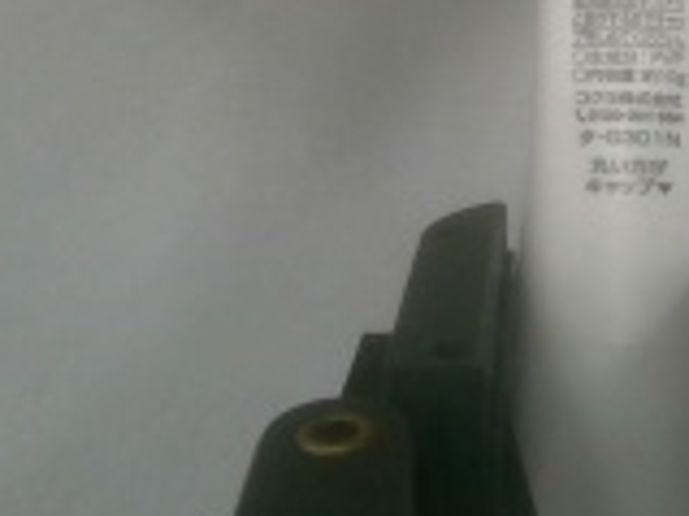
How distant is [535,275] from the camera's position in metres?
0.09

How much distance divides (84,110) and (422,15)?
0.06 meters

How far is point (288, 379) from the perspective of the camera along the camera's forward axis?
15.2 cm

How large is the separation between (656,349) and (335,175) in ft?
0.27

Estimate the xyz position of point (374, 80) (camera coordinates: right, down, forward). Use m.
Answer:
(0.006, -0.032, 0.169)

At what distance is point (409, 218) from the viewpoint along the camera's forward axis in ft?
0.53

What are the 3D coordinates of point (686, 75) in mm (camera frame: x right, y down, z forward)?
(35, -19, 93)

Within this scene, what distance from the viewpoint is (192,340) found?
0.507 feet

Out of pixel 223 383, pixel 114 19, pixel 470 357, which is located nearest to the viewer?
pixel 470 357

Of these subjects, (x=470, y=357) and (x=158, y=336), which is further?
(x=158, y=336)

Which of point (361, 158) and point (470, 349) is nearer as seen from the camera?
point (470, 349)

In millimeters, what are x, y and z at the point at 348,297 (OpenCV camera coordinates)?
(1, 6, 156)

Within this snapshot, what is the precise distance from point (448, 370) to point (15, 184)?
4.29 inches

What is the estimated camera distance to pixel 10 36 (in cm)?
17.4

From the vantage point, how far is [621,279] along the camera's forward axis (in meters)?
0.09

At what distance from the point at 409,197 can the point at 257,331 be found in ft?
0.11

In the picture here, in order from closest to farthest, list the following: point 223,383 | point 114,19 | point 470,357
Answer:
point 470,357
point 223,383
point 114,19

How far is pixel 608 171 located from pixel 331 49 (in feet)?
0.29

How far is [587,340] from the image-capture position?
0.09 m

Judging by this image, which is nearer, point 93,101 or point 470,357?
point 470,357

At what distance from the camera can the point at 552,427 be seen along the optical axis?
0.297 ft

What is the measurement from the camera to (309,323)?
155 mm
